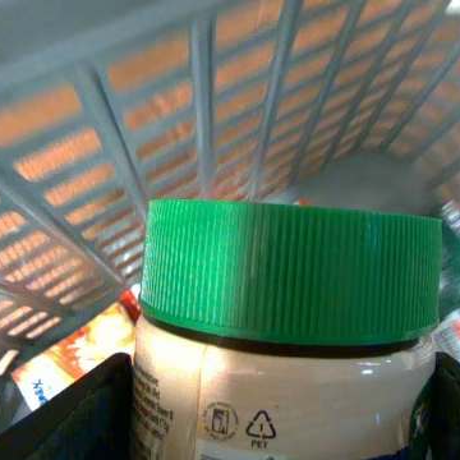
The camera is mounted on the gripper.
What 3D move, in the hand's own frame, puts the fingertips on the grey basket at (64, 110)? 6.2 cm left, 5.1 cm up, 5.1 cm forward
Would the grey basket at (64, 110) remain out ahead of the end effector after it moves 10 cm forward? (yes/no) No
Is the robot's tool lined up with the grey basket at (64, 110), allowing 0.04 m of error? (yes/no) No
